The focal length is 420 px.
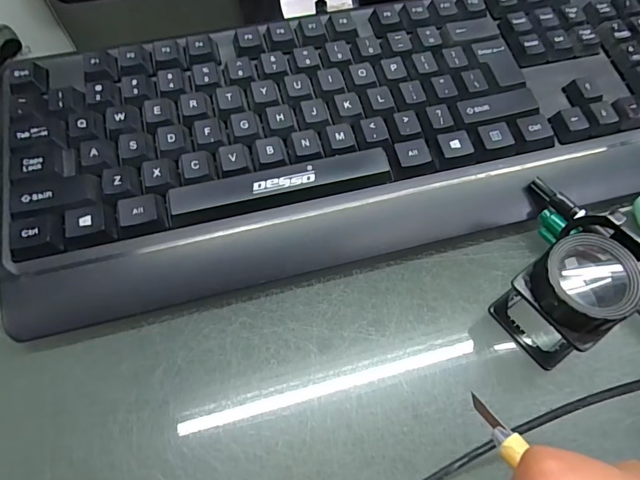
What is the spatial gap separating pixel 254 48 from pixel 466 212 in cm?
15.4

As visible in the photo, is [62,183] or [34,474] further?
[62,183]

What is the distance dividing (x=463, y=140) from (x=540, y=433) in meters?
0.150

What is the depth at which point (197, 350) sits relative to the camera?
0.207 meters

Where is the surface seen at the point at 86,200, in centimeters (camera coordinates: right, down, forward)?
(-11.2, -1.9, 21.3)

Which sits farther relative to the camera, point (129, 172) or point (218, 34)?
point (218, 34)

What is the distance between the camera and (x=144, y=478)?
0.592 feet

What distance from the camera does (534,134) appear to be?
9.13 inches

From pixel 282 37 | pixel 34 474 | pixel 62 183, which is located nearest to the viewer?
pixel 34 474

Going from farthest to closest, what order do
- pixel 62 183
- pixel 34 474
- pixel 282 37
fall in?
pixel 282 37 → pixel 62 183 → pixel 34 474

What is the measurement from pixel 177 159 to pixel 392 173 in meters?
0.112

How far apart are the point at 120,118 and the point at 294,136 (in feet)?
0.302

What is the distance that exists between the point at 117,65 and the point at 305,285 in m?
0.163

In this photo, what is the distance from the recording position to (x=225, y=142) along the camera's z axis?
0.227 m

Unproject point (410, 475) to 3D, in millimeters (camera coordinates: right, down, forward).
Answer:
(39, 100, 175)

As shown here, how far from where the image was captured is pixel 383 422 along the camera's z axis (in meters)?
0.187

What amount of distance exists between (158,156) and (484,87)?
0.185 m

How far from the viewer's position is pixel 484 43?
25.8cm

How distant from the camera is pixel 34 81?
0.798ft

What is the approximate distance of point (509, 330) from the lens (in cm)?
20.6

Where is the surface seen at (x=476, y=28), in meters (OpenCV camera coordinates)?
(0.098, -0.131, 0.264)

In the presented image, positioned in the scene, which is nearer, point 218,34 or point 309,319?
point 309,319

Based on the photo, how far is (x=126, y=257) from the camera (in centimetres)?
20.9
